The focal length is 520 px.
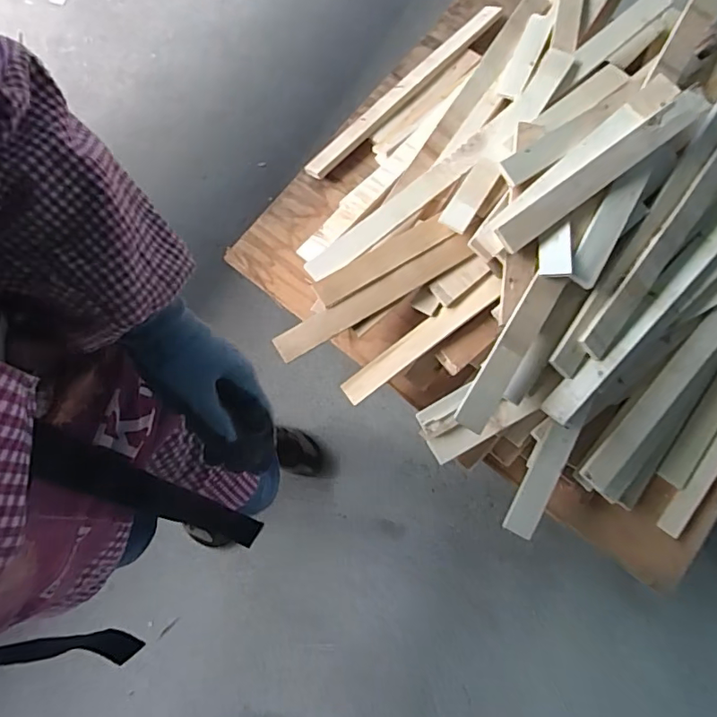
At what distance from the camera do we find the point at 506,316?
86.5 cm

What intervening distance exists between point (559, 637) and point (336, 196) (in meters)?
1.006

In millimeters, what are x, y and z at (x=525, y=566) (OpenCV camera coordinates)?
(342, 426, 1061)

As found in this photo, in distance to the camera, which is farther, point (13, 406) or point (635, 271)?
point (635, 271)

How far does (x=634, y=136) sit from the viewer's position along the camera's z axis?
877 mm

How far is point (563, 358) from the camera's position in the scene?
2.850 ft

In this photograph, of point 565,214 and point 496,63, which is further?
point 496,63

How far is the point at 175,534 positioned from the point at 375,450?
45.3 centimetres

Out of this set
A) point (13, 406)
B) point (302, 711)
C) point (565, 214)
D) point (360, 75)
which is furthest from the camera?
point (360, 75)

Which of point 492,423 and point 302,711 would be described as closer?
point 492,423

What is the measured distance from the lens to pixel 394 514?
1102 millimetres

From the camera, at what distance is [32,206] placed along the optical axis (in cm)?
26.1

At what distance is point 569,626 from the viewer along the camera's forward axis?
1.025 metres

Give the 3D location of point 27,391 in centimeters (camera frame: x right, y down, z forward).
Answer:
(-14.3, 1.4, 22.4)

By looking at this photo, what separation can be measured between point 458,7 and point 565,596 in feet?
4.344

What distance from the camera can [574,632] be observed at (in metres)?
1.022

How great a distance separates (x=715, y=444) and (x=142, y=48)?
5.302 ft

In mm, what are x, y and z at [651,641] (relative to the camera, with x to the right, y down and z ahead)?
(576, 556, 1020)

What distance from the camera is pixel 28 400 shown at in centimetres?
22.7

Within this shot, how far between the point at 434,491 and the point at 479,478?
0.333 ft

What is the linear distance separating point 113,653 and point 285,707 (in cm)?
63.6

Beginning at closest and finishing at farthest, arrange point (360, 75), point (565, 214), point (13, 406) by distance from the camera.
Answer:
point (13, 406)
point (565, 214)
point (360, 75)

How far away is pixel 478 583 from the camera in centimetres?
105.6
